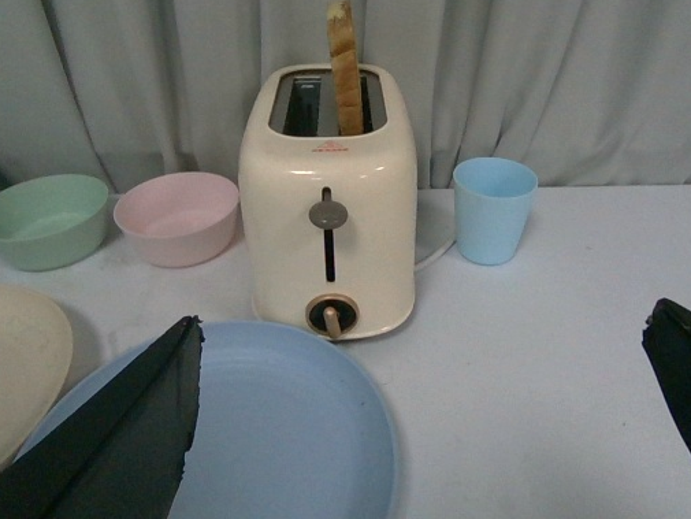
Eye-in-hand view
Relative to the gripper, how far over to the left or right is the light blue plate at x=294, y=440? Tell me briefly.
5.0 cm to the left, approximately.
From this vantage point, how far off is the light blue plate? Answer in a sentence.
It's 36.0 cm away.
Tell me whether the light blue cup sits left of the fingers.
No.
